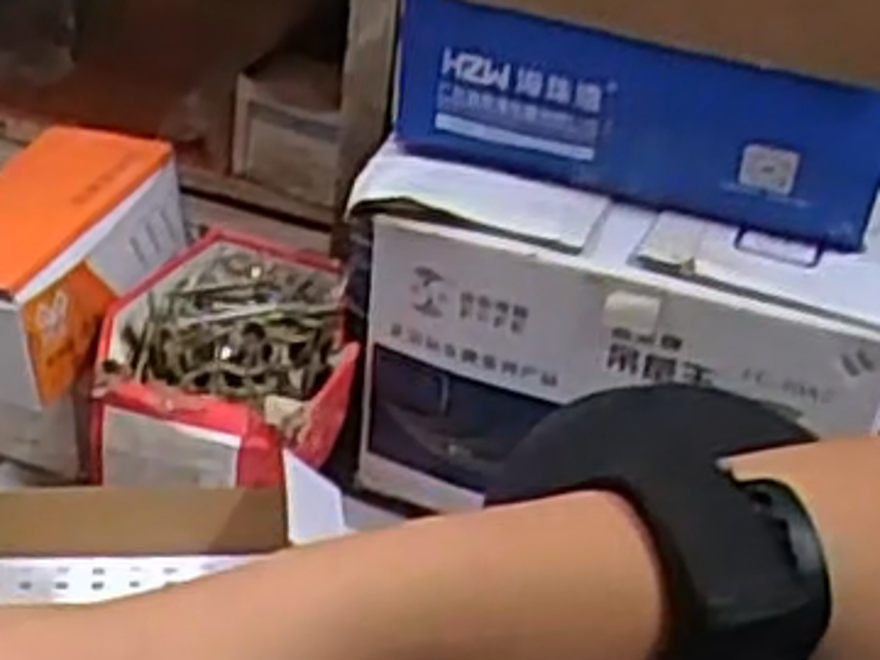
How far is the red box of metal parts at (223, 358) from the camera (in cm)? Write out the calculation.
Edge pixels: (93, 363), (358, 361)
Real span ≈ 16.6 cm
Span in the image = √((358 - 93)² + (363 - 361)²) = 265 px
Focal length ≈ 1560 px
Depth = focal length × real span / span in the image = 1560 × 16.6 / 265 = 97.7 cm
